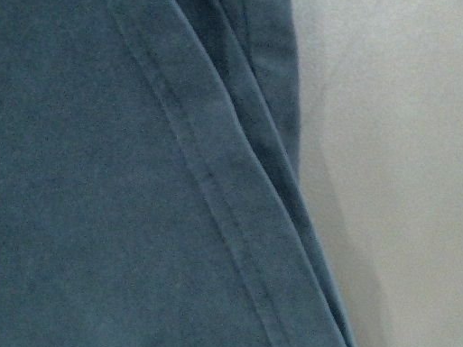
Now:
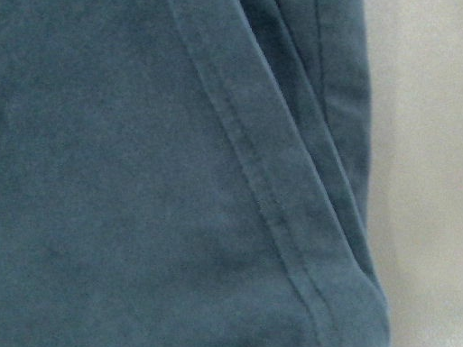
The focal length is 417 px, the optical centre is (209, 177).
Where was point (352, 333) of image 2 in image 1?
out of view
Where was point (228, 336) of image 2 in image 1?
out of view
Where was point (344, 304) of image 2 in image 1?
out of view
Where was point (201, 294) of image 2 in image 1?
out of view
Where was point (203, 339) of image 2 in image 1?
out of view
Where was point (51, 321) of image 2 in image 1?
out of view
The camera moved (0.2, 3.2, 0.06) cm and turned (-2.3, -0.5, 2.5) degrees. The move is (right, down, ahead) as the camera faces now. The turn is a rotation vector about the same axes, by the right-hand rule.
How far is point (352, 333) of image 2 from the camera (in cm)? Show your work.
Same point in image 1: out of view, so can't triangulate
Depth ≈ 12.9 cm
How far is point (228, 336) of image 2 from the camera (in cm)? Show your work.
Same point in image 1: out of view, so can't triangulate
Depth ≈ 13.5 cm
